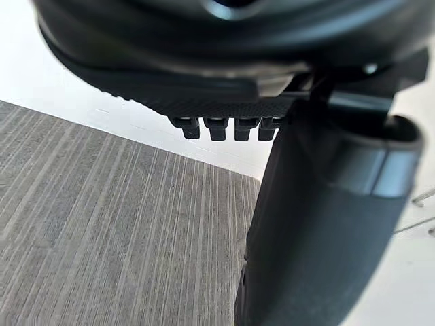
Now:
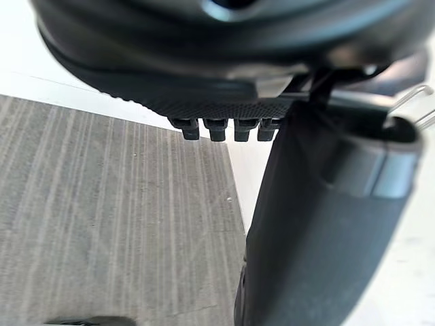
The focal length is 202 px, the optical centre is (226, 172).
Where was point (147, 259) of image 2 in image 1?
[170, 296]
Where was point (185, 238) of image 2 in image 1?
[210, 277]
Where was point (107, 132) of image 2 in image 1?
[151, 161]
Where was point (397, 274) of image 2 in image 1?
out of view
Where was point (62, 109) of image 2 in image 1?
[115, 137]
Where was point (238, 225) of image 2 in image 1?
hidden
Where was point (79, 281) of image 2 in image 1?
[104, 311]
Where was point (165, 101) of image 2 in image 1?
on the gripper
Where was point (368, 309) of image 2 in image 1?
out of view
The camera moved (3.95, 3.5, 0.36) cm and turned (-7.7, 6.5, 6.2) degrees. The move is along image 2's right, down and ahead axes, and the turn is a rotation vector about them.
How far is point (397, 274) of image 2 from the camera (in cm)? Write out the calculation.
In image 1: out of view, so can't triangulate
Estimated depth ≈ 35.6 cm
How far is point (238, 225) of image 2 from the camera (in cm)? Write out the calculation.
In image 1: hidden, so can't triangulate
Estimated depth ≈ 74.8 cm
